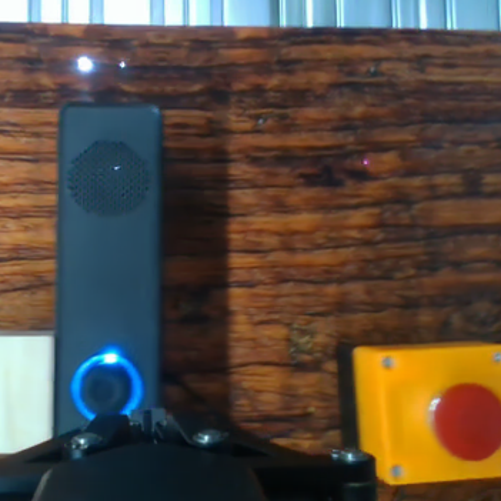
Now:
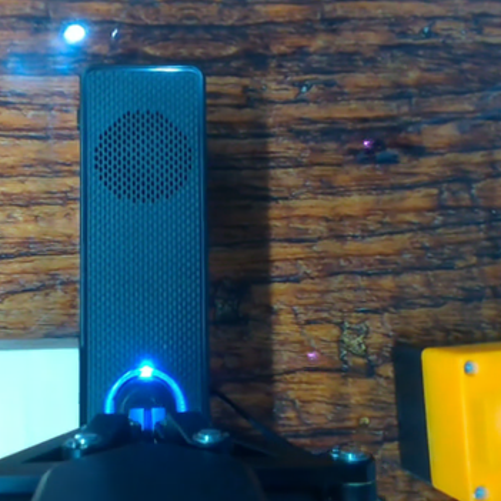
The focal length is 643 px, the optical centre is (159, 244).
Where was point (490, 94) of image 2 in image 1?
[430, 126]
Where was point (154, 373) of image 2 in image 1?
[117, 362]
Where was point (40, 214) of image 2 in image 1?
[29, 225]
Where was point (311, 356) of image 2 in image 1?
[263, 351]
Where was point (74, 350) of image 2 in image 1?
[51, 341]
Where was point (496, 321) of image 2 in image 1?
[432, 327]
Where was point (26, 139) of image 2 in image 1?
[19, 161]
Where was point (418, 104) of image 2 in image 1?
[363, 135]
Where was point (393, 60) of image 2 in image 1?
[341, 96]
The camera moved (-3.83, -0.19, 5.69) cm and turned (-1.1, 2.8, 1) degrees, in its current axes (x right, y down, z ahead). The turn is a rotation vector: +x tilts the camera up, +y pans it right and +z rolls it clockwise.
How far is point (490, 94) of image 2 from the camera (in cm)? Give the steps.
Match in image 1: (430, 126)
Lens distortion: small
With the camera's turn undone = (430, 126) rotated by (1.1, -2.8, -1) degrees = (392, 111)
Disparity in x = 392 - 490 = -98 px
Pixels from centre = 392 - 159 = 233 px
Depth = (focal length · move right - pixels from centre · move ahead) / disparity = (643 · (-3.83) - 233 · 5.69) / (-98) = (-2462.69 - 1325.77) / (-98) = -3788.46 / (-98) = 38.7 cm
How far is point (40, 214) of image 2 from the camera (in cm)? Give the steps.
Match in image 1: (29, 225)
Lens distortion: small
With the camera's turn undone = (29, 225) rotated by (1.1, -2.8, -1) degrees = (-5, 215)
Disparity in x = -5 - 40 = -45 px
Pixels from centre = -5 - 159 = -164 px
Depth = (focal length · move right - pixels from centre · move ahead) / disparity = (643 · (-3.83) - (-164) · 5.69) / (-45) = (-2462.69 - (-933.16)) / (-45) = -1529.53 / (-45) = 34.0 cm
